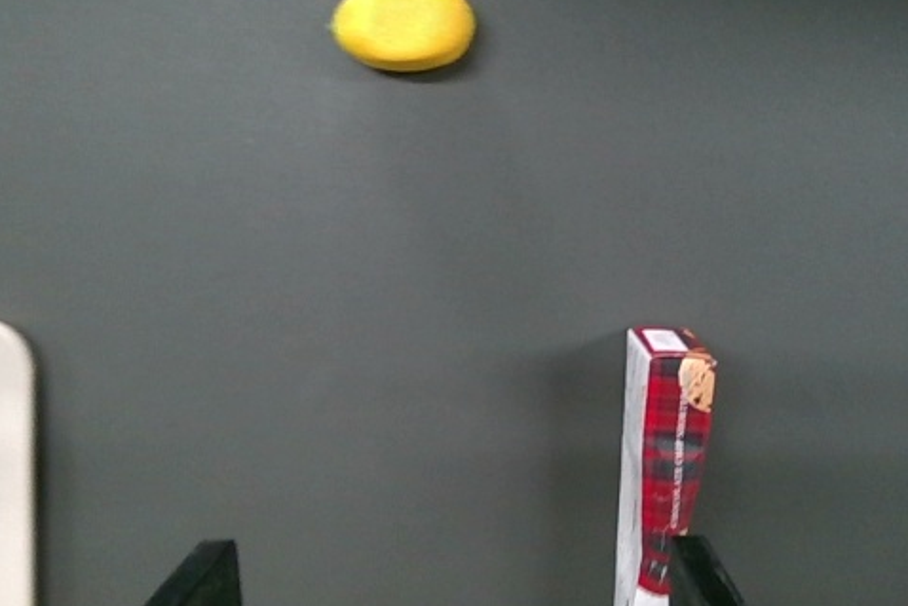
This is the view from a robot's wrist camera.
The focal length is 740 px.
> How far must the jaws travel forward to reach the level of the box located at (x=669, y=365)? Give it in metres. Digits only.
0.254
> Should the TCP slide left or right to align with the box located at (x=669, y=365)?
right
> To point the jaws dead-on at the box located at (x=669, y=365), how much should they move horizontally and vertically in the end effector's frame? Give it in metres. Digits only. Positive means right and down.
0.108, 0.025
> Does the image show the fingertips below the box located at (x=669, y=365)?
yes
